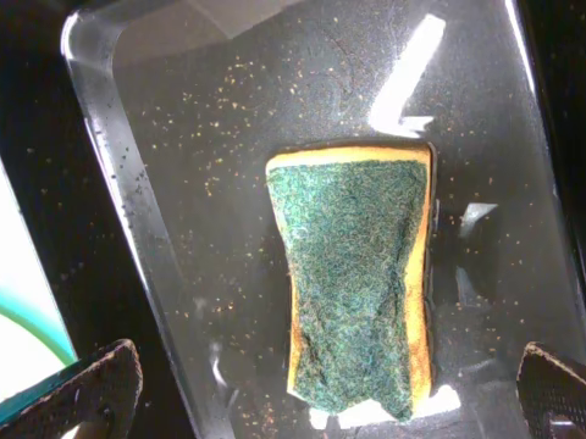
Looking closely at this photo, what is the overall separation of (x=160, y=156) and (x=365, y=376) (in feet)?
0.387

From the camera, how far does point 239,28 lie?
151mm

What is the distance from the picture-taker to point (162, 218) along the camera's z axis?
17.4 centimetres

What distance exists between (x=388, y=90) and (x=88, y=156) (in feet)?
0.410

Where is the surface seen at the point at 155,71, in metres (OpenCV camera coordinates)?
(-0.054, -0.059, 0.163)

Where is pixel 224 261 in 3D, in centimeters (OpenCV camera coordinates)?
(-2.9, 1.8, 17.1)

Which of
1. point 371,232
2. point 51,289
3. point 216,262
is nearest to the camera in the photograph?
point 371,232

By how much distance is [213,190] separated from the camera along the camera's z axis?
0.545ft

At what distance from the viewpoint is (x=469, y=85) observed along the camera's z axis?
0.134 metres

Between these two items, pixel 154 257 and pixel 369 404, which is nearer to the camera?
pixel 369 404

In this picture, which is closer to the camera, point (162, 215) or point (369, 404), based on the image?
point (369, 404)

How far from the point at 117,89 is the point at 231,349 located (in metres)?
0.120

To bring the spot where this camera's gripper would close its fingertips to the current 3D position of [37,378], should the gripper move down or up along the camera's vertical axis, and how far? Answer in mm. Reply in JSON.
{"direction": "down", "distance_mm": 44}

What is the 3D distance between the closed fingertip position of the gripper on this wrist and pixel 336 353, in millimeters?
42

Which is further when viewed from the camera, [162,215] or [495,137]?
[162,215]

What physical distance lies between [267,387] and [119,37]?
0.159 m

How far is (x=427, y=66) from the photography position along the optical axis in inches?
5.38

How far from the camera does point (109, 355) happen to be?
0.287 feet

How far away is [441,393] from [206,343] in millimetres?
102

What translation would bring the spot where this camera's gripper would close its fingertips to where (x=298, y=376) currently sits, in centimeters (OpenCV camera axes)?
(-0.6, 2.2, 4.8)

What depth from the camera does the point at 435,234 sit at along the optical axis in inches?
5.75

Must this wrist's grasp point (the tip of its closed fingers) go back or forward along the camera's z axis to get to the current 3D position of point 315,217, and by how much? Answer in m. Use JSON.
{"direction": "forward", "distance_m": 0.032}

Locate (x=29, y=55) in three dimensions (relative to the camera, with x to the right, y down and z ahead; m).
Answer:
(-0.099, -0.062, 0.158)

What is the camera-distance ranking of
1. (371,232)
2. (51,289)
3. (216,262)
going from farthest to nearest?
(216,262)
(51,289)
(371,232)

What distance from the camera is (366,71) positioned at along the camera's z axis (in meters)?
0.142

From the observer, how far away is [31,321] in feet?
0.658

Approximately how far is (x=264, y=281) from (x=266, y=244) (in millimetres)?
16
